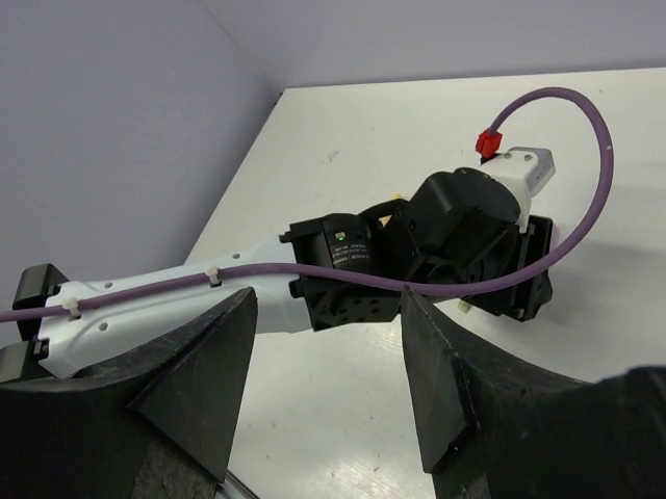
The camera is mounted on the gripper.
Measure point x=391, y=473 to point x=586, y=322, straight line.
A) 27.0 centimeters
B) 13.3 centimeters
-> A
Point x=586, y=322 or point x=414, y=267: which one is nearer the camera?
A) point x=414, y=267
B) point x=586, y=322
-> A
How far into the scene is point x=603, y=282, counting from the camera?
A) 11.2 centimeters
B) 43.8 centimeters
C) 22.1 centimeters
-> B
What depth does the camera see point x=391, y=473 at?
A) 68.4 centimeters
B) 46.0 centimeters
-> B
